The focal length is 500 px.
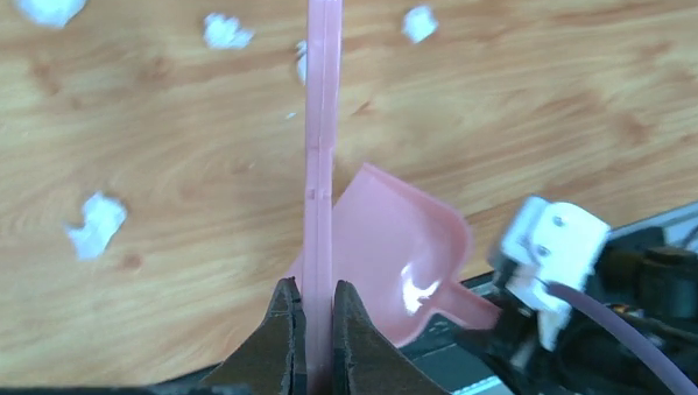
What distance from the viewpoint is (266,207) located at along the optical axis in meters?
0.48

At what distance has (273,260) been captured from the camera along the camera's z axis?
18.92 inches

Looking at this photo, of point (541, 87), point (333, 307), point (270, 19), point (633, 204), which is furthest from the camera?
point (633, 204)

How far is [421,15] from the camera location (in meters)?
0.52

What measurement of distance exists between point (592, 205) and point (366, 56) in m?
0.33

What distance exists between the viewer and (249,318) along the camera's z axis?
47.4cm

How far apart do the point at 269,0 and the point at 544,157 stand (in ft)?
1.14

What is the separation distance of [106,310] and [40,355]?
6.5 centimetres

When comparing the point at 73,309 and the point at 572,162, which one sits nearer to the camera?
the point at 73,309

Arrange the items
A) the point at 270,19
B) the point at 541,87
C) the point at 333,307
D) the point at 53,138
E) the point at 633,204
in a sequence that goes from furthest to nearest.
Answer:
1. the point at 633,204
2. the point at 541,87
3. the point at 270,19
4. the point at 53,138
5. the point at 333,307

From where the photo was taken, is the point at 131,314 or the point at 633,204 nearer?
the point at 131,314

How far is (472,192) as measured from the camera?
1.826ft

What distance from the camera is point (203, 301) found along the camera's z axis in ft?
1.50

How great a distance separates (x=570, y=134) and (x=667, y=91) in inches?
6.29

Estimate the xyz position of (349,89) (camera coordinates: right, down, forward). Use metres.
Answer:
(-0.001, -0.106, 0.503)

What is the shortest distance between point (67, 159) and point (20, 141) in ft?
0.12

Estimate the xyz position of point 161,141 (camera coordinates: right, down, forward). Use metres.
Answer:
(-0.167, -0.049, 0.443)

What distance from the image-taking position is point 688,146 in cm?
66.8

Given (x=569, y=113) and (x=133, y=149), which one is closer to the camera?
(x=133, y=149)

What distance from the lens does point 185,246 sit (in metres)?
0.45

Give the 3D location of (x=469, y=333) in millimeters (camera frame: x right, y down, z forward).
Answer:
(91, 105, 384)

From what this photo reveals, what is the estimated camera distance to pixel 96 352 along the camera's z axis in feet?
1.40

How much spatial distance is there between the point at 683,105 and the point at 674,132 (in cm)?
3.7
